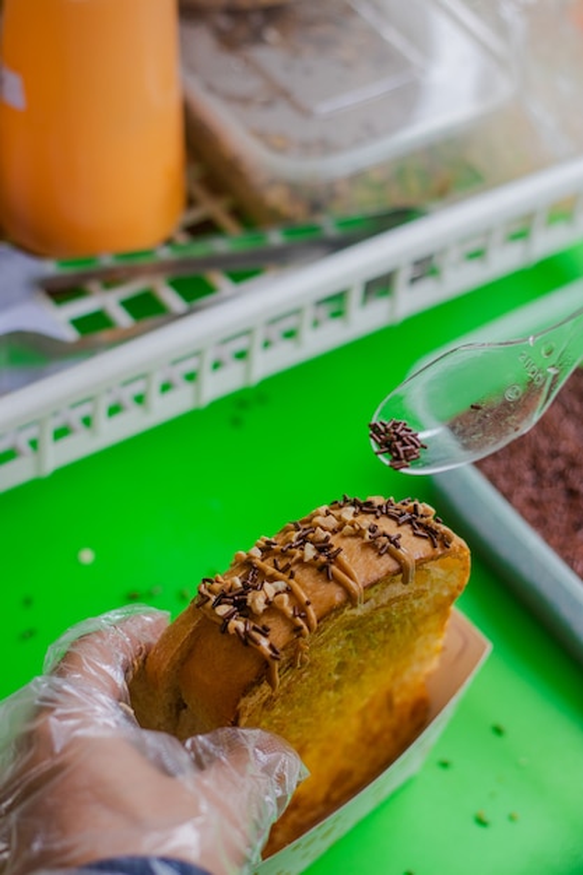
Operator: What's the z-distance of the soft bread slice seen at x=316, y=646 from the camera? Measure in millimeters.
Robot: 593mm
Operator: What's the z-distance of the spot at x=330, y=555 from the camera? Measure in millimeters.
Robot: 587mm
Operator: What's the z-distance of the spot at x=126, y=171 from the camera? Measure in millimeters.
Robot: 813mm
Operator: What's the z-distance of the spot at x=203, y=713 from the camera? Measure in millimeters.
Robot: 586mm
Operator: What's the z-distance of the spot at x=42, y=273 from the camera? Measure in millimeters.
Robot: 813mm
